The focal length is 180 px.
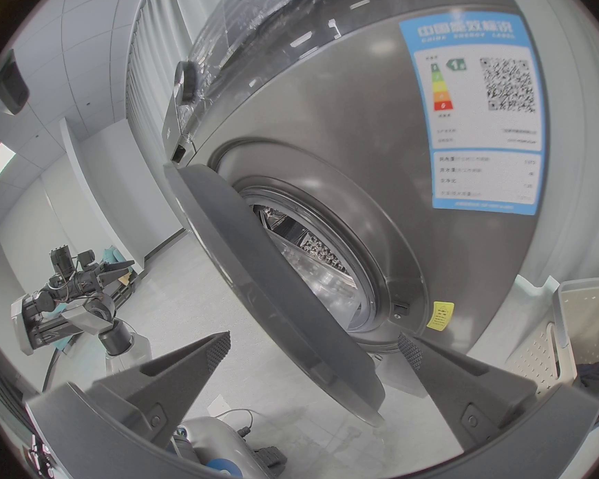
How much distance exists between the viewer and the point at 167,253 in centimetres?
269.3

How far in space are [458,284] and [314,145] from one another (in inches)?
6.32

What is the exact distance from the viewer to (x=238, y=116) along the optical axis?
0.154 meters

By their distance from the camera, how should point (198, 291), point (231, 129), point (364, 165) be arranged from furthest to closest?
1. point (198, 291)
2. point (231, 129)
3. point (364, 165)

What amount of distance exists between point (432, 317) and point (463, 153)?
0.529ft

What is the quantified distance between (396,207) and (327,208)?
0.068 metres

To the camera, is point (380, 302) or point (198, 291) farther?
point (198, 291)

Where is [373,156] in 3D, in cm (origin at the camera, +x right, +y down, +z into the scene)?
(4.7, -5.4, 10.5)

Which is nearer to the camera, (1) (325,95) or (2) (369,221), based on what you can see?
(1) (325,95)

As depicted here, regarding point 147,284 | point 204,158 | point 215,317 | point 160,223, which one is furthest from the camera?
point 160,223

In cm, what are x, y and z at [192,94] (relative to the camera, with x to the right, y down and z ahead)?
(-13.1, -17.5, 16.4)

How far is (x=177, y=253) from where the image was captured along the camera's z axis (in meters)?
2.434

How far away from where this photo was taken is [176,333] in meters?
0.986

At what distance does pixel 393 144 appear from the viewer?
3.61 inches

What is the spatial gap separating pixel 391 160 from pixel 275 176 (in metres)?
0.123

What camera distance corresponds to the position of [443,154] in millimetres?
76

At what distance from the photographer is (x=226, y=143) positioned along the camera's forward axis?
19.6cm

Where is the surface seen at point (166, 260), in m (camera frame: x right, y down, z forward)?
(-2.055, 0.313, 2.404)

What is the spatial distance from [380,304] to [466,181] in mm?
178

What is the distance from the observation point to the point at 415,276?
0.142 m

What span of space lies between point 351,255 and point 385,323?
129 mm

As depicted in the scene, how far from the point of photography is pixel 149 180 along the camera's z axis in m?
2.570
